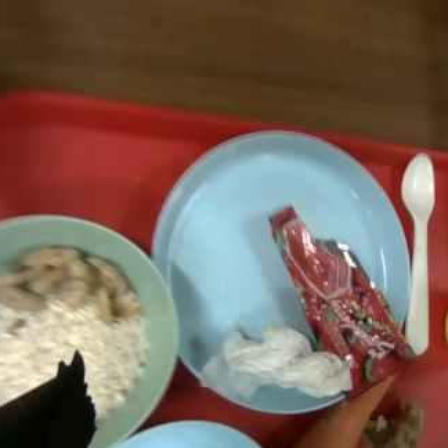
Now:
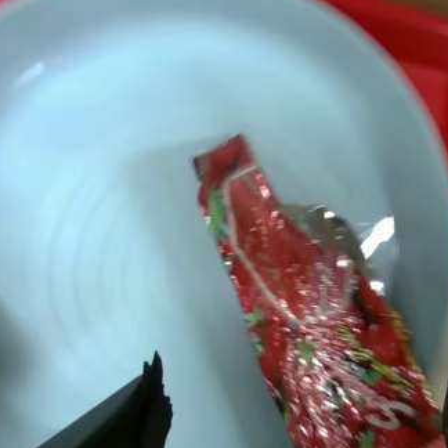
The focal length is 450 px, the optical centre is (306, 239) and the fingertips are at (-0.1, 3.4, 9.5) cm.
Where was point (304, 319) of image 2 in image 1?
[328, 295]
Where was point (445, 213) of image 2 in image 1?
[398, 235]
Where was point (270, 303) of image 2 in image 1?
[310, 287]
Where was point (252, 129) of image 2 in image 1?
[296, 202]
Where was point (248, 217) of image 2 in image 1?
[296, 244]
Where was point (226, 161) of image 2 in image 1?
[284, 217]
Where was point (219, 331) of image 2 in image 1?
[286, 302]
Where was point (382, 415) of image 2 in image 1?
[376, 349]
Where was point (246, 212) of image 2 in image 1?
[295, 241]
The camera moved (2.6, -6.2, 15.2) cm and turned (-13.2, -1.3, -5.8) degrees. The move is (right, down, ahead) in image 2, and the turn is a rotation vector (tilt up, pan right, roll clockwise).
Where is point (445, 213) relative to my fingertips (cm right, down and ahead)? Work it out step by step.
Same point in image 1: (398, 235)
Lens distortion: small
Without the rotation = (398, 235) rotated by (13.2, 1.3, 5.8) degrees = (417, 139)
Disparity in y = 139 − 213 = -74 px
Pixels from centre = 139 − 239 = -100 px
Depth = (focal length × move down − pixels from centre × move ahead) ÷ disparity = (450 × (-6.2) − (-100) × 15.2) ÷ (-74) = (-2790 − (-1520)) ÷ (-74) = -1270 ÷ (-74) = 17.2 cm
Right of the camera = (x − centre x) × depth ÷ focal length = (445 − 306) × 17.2 ÷ 450 = 5.3 cm
Down from the camera = (y − centre y) × depth ÷ focal length = (213 − 239) × 17.2 ÷ 450 = -1.0 cm
Offset = (right, down, depth) − fingertips = (5.3, -1.0, 17.2) − (-0.1, 3.4, 9.5) = (5.4, -4.4, 7.7) cm
Is that point where the fingertips would close? no
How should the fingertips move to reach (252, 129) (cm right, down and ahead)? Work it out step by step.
Same point in image 1: (296, 202)
Lens distortion: small
Without the rotation = (296, 202) rotated by (13.2, 1.3, 5.8) degrees = (315, 93)
Disparity in x = 315 − 252 = 63 px
Pixels from centre = 315 − 306 = 9 px
Depth = (focal length × move right − pixels from centre × move ahead) ÷ disparity = (450 × 2.6 − 9 × 15.2) ÷ 63 = (1170 − 136.8) ÷ 63 = 1033.2 ÷ 63 = 16.4 cm
Right of the camera = (x − centre x) × depth ÷ focal length = (252 − 306) × 16.4 ÷ 450 = -2.0 cm
Down from the camera = (y − centre y) × depth ÷ focal length = (129 − 239) × 16.4 ÷ 450 = -4.0 cm
Offset = (right, down, depth) − fingertips = (-2.0, -4.0, 16.4) − (-0.1, 3.4, 9.5) = (-1.9, -7.4, 6.9) cm
Is that point where the fingertips would close? no
